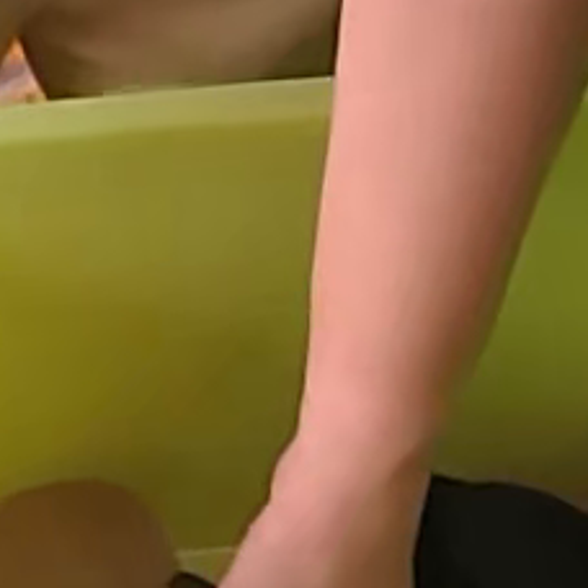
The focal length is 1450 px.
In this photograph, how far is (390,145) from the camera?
0.432m

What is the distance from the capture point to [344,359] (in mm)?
449

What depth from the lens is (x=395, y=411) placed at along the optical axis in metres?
0.441

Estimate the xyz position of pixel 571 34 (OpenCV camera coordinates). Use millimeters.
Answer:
(74, -69, 402)

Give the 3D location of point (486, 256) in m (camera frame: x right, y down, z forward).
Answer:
(0.055, -0.010, 0.427)

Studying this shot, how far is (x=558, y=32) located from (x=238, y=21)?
0.254 metres

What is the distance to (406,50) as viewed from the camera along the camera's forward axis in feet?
1.389

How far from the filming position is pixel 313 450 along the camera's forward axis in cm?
45.5

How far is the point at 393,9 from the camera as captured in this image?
424mm

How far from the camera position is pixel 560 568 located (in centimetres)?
57.6

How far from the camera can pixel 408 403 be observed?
17.31 inches

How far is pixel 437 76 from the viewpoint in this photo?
0.418 m

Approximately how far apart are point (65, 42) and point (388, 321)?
25.2 centimetres

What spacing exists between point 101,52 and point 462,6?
0.846 feet

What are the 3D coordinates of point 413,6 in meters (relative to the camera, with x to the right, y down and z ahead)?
(0.033, -0.080, 0.419)
